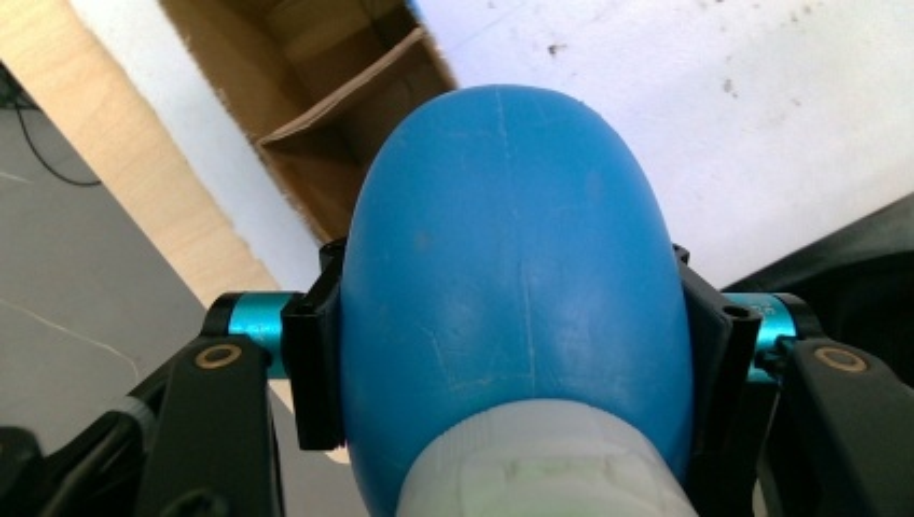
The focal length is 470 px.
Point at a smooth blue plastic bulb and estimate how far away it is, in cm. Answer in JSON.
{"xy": [511, 291], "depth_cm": 7.0}
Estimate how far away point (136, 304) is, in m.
1.173
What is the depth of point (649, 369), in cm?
7.2
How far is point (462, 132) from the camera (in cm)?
8.2
